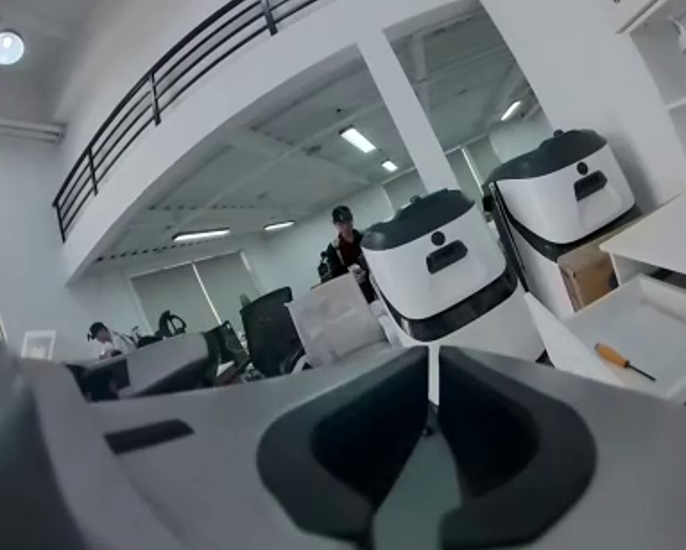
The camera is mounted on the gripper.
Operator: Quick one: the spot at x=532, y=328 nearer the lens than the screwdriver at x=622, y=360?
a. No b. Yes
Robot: a
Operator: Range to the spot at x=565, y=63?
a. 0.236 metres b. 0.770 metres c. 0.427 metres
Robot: b
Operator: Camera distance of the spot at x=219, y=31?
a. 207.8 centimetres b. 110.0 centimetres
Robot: a
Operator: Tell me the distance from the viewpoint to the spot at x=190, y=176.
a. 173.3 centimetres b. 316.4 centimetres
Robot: b
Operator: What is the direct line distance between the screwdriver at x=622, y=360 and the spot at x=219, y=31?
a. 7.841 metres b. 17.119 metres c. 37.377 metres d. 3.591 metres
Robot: d
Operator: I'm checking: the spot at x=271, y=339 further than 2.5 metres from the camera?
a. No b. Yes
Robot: a
